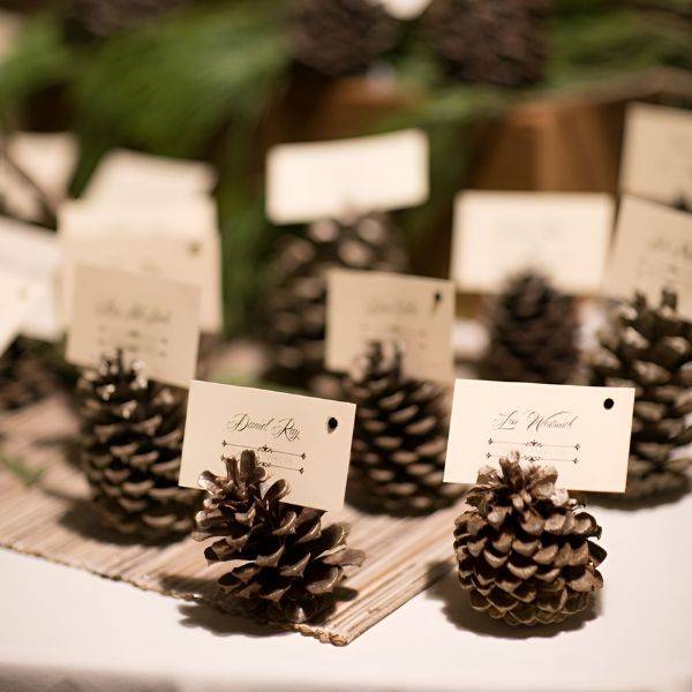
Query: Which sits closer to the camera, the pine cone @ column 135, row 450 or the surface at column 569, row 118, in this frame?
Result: The pine cone @ column 135, row 450.
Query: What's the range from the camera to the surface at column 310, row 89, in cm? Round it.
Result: ~111 cm.
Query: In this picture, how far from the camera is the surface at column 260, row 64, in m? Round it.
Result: ~1.11 m.
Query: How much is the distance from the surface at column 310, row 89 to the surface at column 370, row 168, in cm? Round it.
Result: ~10 cm.
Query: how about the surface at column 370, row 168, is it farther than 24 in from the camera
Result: Yes.
